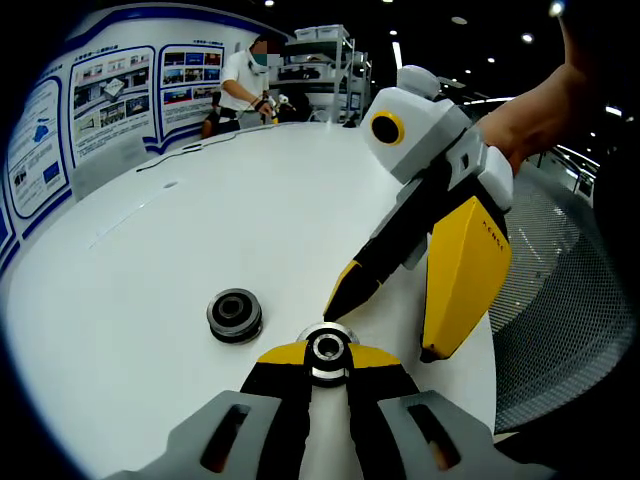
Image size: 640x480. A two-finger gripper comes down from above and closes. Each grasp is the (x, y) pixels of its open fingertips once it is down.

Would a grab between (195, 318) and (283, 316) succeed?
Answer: Yes

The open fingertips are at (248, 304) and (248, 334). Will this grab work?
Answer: No

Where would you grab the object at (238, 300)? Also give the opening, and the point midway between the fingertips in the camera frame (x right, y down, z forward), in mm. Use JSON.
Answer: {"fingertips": [[199, 336], [272, 303]], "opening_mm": 66, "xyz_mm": [-67, 58, 145]}

